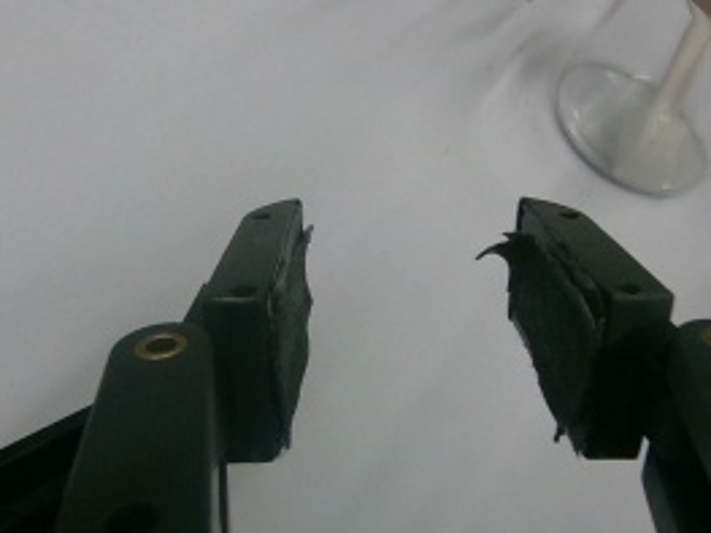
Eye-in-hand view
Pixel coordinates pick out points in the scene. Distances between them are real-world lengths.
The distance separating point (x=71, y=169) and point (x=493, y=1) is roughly 0.206 meters.
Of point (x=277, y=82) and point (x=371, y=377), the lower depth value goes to point (x=371, y=377).
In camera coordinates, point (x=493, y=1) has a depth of 0.281 meters.
